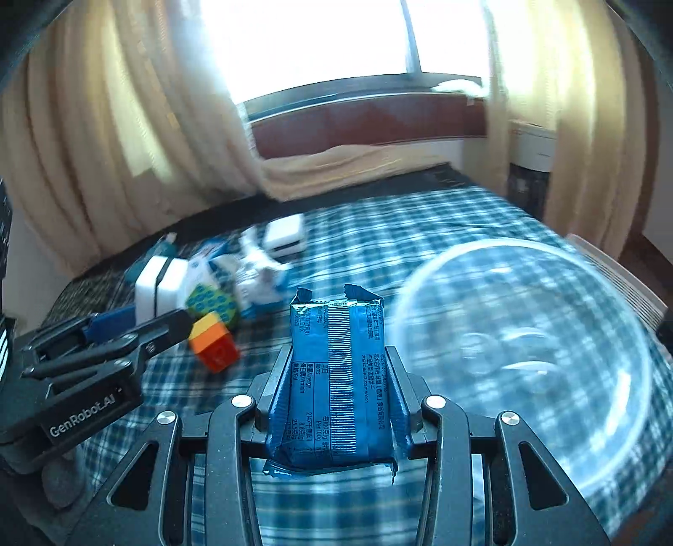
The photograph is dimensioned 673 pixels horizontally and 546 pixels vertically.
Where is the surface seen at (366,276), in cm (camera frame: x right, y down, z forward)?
(2.9, -0.8, 26.1)

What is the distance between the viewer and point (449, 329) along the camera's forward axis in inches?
7.64

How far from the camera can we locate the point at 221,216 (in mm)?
484

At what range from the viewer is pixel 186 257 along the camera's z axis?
392 millimetres

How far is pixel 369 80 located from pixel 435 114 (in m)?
0.197

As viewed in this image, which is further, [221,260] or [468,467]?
[221,260]

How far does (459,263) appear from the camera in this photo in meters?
0.248

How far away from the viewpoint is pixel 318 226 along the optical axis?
1.200 ft

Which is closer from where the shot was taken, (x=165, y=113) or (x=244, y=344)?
(x=244, y=344)

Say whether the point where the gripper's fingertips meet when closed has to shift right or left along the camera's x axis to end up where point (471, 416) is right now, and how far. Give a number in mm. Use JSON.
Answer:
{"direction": "right", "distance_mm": 45}

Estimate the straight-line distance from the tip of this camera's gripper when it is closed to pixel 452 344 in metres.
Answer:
0.104

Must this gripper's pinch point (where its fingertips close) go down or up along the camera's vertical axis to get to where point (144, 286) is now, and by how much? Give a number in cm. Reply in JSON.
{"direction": "up", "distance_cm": 3.6}

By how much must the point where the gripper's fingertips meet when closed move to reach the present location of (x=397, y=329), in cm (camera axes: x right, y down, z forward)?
(3.9, -0.7, 3.6)

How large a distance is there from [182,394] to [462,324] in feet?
0.827

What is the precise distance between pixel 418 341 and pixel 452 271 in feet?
0.297

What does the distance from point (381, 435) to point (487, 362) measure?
0.393 ft

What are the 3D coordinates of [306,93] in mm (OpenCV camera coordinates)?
(-75, -466, 501)

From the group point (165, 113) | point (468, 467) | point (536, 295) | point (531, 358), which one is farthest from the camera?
point (165, 113)

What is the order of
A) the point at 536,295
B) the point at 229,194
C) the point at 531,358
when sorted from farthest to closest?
the point at 229,194
the point at 536,295
the point at 531,358

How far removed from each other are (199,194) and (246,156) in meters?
0.161

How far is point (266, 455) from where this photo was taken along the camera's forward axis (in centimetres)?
6.6

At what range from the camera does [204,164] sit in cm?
37.7

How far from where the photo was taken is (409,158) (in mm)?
484

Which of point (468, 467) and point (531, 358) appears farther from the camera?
point (531, 358)

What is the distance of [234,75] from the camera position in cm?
46.8

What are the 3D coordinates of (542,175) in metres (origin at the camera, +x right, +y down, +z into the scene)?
(0.459, -0.244, 0.405)

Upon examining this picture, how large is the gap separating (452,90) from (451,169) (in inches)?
8.62
